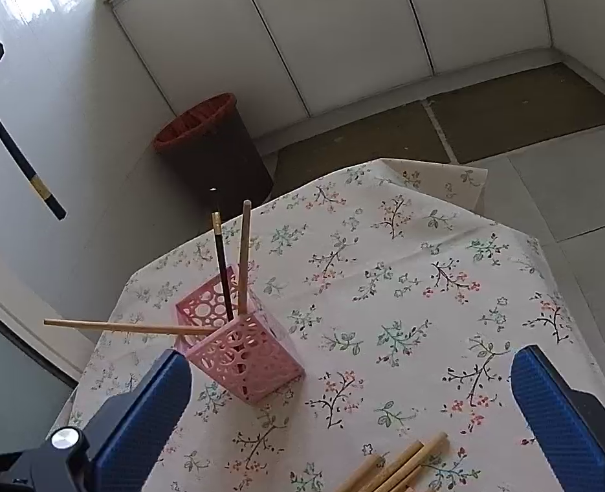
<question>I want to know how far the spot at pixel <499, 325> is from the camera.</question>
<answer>0.302 meters.</answer>
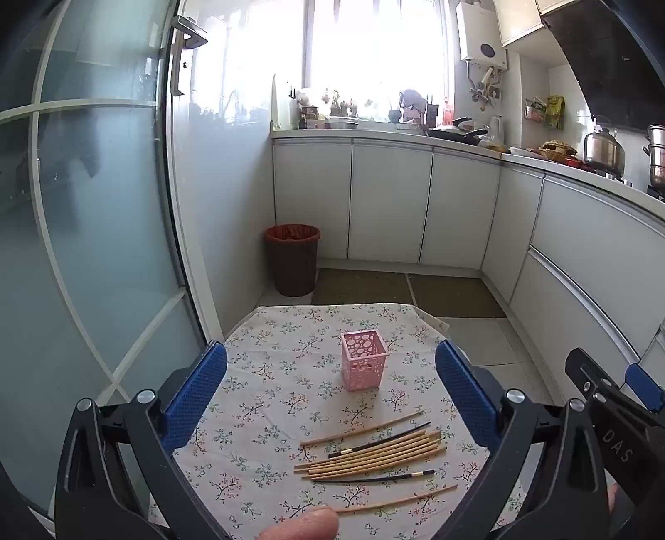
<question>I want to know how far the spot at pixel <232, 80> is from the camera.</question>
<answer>0.649 meters.</answer>
